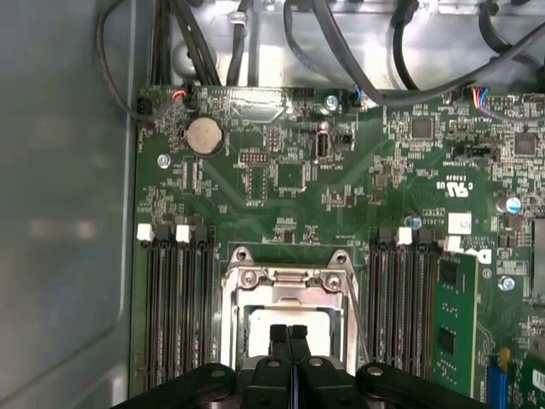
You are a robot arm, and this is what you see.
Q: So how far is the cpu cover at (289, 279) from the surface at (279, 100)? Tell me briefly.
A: About 10.1 cm.
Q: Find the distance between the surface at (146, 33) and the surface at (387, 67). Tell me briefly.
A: It's about 14.8 cm.
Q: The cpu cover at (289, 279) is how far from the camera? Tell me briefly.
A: Roughly 18.4 cm from the viewpoint.
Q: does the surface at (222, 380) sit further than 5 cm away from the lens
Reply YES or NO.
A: YES
